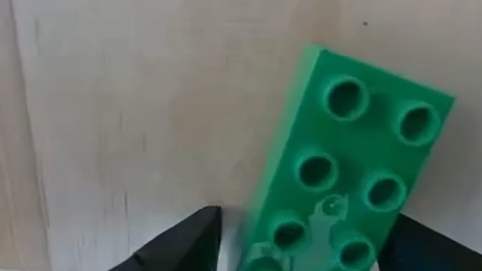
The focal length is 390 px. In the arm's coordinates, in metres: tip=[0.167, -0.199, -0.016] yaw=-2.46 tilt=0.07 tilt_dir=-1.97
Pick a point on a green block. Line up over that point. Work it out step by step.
Green block: pixel (354, 168)
Going straight down, the gripper lands at: (303, 227)
Gap right in the picture ≈ 0.007 m
Gap up in the picture ≈ 0.026 m
Picture right, in the arm's axes = (cos(yaw), sin(yaw)) = (cos(-2.46), sin(-2.46)) = (-0.777, -0.630)
Picture up, in the arm's axes = (-sin(yaw), cos(yaw)) = (0.630, -0.777)
Move = gap right × picture right + gap up × picture up = 0.007 × (-0.777, -0.630) + 0.026 × (0.630, -0.777) = (0.011, -0.025) m
Target = tip + move = (0.167, -0.199) + (0.011, -0.025) = (0.178, -0.224) m
Length of the move = √(0.011² + (-0.025)²) = 0.027 m
Lined up before the move (within 0.02 m)? 0.027 ≥ 0.02, so no
